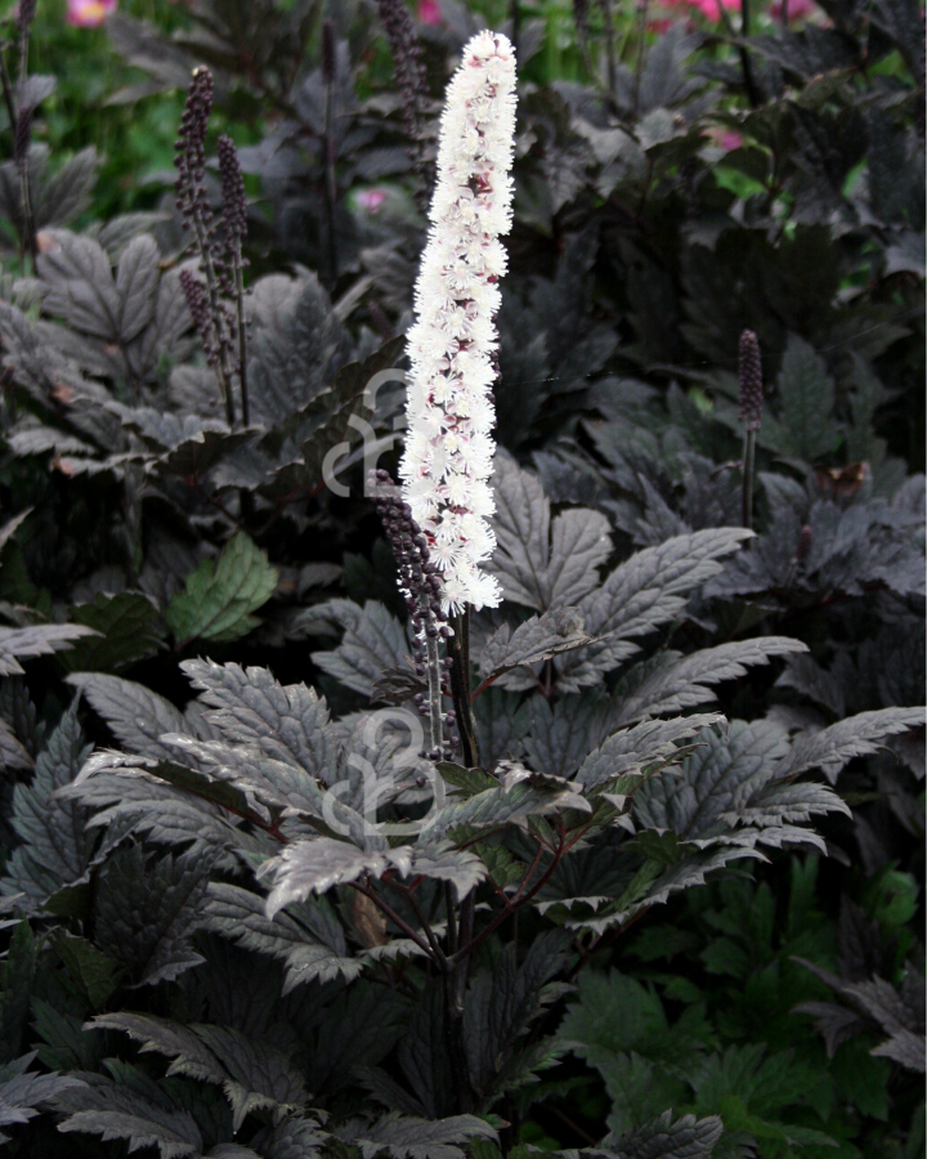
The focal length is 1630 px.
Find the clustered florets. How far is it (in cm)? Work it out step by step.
Location: (461, 326)
Opposite edges: (446, 604), (482, 32)
Span in the image = √((482 − 446)² + (604 − 32)²) = 573 px
Real span ≈ 24.5 cm
Depth = focal length × real span / span in the image = 1630 × 24.5 / 573 = 69.7 cm
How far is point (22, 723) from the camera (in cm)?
91.3
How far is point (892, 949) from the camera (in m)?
0.960
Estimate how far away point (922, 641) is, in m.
0.980
